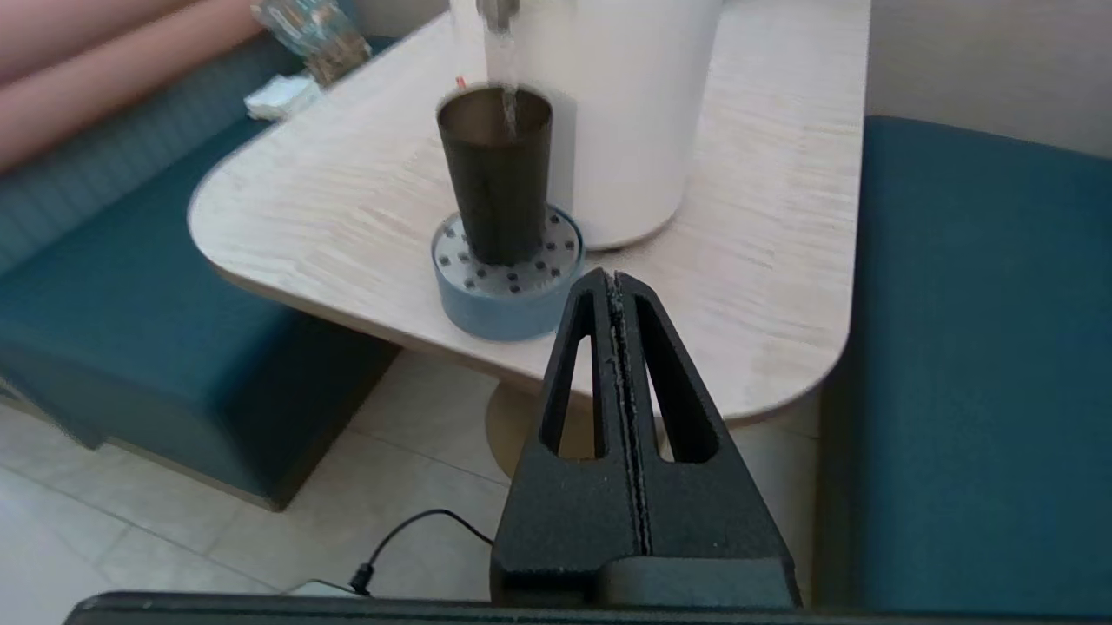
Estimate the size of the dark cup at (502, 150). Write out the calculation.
Actual span ~ 12.5 cm
Edge pixels: (488, 87), (528, 258)
Span in pixels = sqrt((528 - 488)**2 + (258 - 87)**2) = 176 px
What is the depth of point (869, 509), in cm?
69.0
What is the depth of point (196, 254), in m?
0.962
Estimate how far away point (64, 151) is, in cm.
98.0
